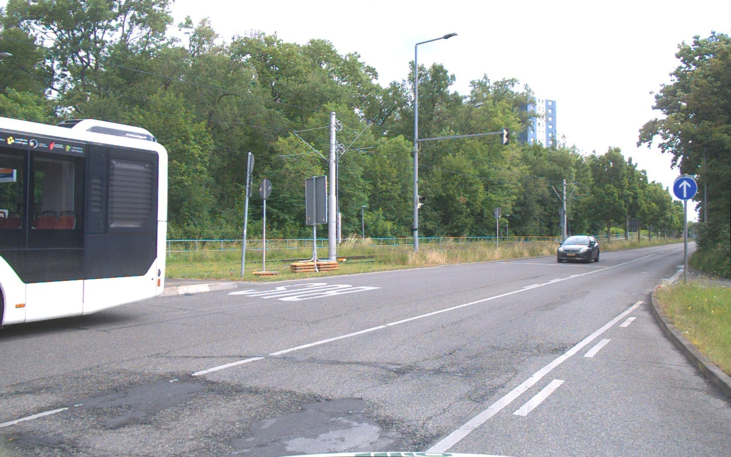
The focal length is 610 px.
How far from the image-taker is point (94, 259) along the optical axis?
30.7 feet

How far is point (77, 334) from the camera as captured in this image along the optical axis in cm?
916

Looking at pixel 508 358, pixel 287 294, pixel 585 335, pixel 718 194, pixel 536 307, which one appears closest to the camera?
pixel 508 358

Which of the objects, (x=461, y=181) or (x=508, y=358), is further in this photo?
(x=461, y=181)

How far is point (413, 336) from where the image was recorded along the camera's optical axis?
9255mm

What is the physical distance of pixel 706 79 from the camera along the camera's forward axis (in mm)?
30111

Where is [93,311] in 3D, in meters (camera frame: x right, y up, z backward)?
(-4.21, -1.25, -9.29)

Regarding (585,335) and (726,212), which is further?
(726,212)

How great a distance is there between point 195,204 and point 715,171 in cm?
3305

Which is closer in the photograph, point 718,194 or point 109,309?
point 109,309

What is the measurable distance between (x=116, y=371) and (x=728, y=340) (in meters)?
7.58

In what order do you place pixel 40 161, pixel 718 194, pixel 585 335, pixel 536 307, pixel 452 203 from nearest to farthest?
pixel 40 161
pixel 585 335
pixel 536 307
pixel 718 194
pixel 452 203

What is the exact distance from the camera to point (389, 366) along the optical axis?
7029mm

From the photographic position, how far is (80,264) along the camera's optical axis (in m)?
9.09

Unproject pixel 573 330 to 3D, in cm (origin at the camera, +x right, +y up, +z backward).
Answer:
(326, -163, -991)

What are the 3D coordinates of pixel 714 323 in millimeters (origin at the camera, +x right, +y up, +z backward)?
(5340, -1468, -9580)

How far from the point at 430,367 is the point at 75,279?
18.0ft

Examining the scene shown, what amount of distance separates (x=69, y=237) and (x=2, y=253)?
3.22ft

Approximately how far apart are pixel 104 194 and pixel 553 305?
363 inches

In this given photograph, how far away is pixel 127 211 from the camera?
9945 millimetres

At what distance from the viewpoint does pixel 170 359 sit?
7383 millimetres

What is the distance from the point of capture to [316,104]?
216 ft

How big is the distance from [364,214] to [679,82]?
1249 inches
